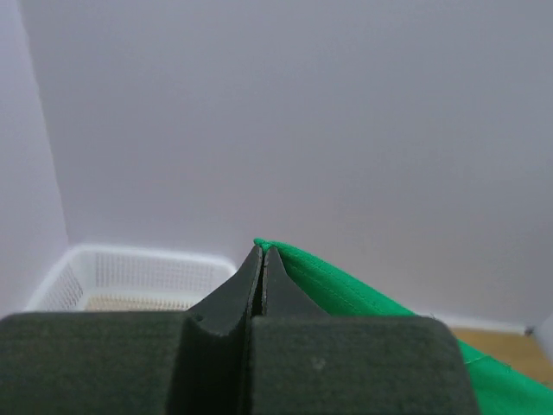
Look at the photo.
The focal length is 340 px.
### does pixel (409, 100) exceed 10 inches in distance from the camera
Yes.

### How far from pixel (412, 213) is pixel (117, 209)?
About 23.7 inches.

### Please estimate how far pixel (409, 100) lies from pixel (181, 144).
About 16.0 inches.

